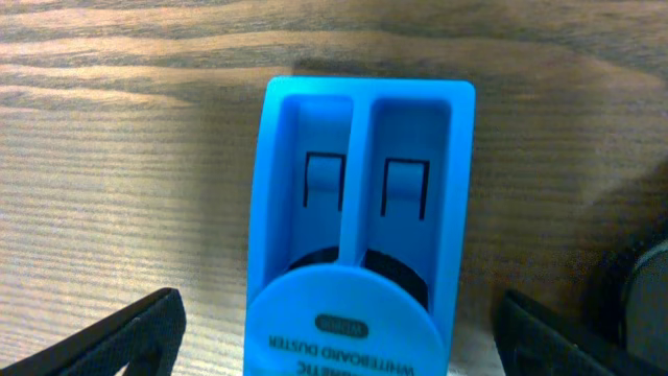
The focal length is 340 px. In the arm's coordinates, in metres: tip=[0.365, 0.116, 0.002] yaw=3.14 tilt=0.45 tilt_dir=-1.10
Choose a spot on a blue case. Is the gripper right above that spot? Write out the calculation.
Blue case: pixel (365, 139)
Where the gripper would land: (333, 308)
Error right in the image ~ 0.010 m
Error up in the image ~ 0.046 m
Image right, in the arm's axes = (cos(yaw), sin(yaw)) = (cos(3.14), sin(3.14)) = (-1.000, 0.002)
Image up, in the arm's axes = (-sin(yaw), cos(yaw)) = (-0.002, -1.000)
Move = error right * image right + error up * image up = 0.010 * (-1.000, 0.002) + 0.046 * (-0.002, -1.000) = (-0.010, -0.046) m
New position = tip + move = (0.365, 0.116) + (-0.010, -0.046) = (0.355, 0.070) m
Length of the move = sqrt((-0.010)**2 + (-0.046)**2) = 0.047 m
Lined up (within 0.02 m)? 0.047 >= 0.02, so no
